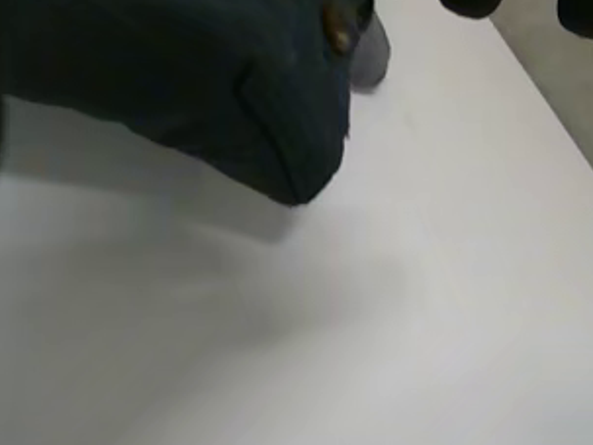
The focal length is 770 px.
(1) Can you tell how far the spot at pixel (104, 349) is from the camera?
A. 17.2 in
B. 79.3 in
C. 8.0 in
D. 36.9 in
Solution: C. 8.0 in
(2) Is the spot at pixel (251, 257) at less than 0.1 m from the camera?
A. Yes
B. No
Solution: B. No
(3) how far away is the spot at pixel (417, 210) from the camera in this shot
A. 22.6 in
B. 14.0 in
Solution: B. 14.0 in
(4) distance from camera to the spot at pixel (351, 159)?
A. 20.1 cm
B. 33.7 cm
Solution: B. 33.7 cm
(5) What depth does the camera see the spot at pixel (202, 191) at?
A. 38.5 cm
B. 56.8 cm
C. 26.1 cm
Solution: C. 26.1 cm
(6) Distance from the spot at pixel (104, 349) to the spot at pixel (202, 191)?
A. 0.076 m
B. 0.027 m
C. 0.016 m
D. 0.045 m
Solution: A. 0.076 m
